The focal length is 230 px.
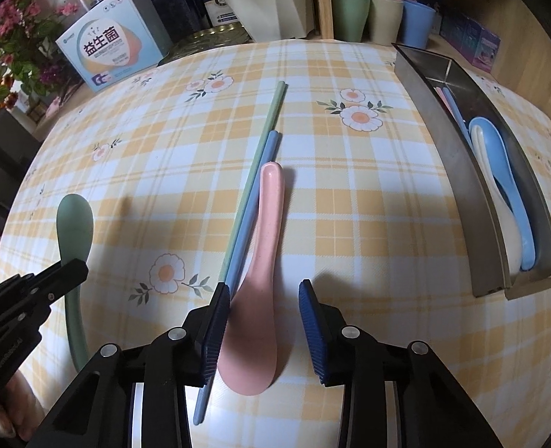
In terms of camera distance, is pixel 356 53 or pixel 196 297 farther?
pixel 356 53

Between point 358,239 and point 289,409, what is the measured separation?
4.47 inches

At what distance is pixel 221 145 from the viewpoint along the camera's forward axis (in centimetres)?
19.4

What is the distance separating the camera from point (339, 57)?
24.4 centimetres

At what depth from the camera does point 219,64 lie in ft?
0.898

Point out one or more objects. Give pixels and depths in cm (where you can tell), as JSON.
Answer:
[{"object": "pink spoon", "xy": [262, 285], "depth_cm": 13.3}, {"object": "white spoon", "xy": [500, 210]}, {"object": "blue chopstick", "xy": [251, 210], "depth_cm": 15.7}, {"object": "green chopstick", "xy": [267, 128], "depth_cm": 19.2}, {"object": "steel tray", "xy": [451, 164], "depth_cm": 14.2}, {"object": "blue spoon", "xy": [508, 171]}]

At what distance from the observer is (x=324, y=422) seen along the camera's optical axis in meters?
0.098

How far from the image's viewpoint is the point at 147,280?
0.150 meters

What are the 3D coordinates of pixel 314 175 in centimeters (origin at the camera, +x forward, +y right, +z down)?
(16.7, 2.9, -3.6)

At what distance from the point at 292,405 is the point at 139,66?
2.172 ft

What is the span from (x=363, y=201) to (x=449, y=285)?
0.281 ft

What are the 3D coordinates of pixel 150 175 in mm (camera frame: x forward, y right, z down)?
(194, -116, -47)

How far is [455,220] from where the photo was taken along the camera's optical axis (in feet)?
0.451

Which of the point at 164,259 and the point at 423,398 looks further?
the point at 164,259

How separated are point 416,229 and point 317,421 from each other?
0.138 meters

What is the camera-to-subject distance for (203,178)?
0.593 feet

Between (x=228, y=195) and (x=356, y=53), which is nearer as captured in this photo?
(x=228, y=195)

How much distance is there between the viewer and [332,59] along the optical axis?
24.2 centimetres
